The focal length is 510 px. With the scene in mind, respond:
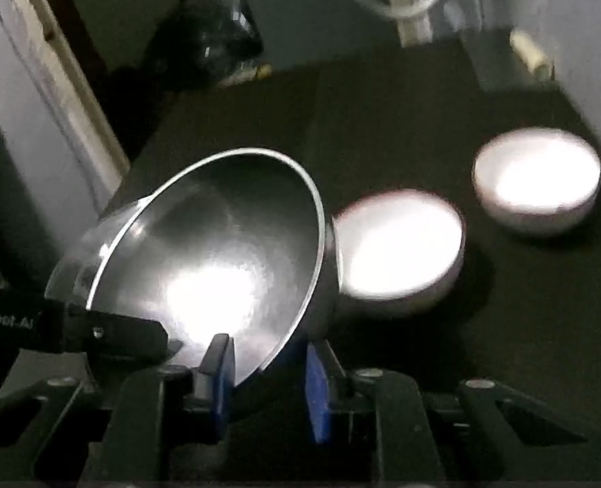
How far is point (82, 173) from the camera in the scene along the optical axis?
1.13m

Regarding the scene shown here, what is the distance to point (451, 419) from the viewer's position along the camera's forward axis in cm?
8.2

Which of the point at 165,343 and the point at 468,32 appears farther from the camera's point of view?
the point at 468,32

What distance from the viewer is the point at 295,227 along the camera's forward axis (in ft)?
0.66

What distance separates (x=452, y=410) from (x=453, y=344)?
19.7 cm

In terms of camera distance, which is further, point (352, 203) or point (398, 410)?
point (352, 203)

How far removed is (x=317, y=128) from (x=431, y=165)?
5.86 inches

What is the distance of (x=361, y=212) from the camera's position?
32.4cm

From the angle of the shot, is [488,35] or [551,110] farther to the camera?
[488,35]

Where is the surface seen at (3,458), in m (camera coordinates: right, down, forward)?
(-0.041, 0.031, 0.059)

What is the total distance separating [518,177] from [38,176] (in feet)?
3.75

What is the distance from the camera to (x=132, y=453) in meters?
0.07

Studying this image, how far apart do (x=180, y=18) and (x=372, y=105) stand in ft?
5.11

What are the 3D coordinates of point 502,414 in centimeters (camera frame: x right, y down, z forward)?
(3.4, 2.8, 7.7)

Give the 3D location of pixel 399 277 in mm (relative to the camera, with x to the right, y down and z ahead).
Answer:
(59, 20, 300)

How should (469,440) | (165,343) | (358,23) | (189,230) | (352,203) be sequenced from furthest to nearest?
(358,23) > (352,203) > (189,230) > (165,343) > (469,440)

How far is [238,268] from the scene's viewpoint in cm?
21.4

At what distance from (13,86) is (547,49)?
41.53 inches

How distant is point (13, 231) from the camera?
125.3 centimetres

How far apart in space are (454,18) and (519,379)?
539 mm

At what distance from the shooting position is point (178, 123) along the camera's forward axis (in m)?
0.65

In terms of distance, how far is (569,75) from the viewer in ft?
1.35

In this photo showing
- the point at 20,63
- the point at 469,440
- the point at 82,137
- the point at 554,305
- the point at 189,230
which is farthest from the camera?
the point at 82,137
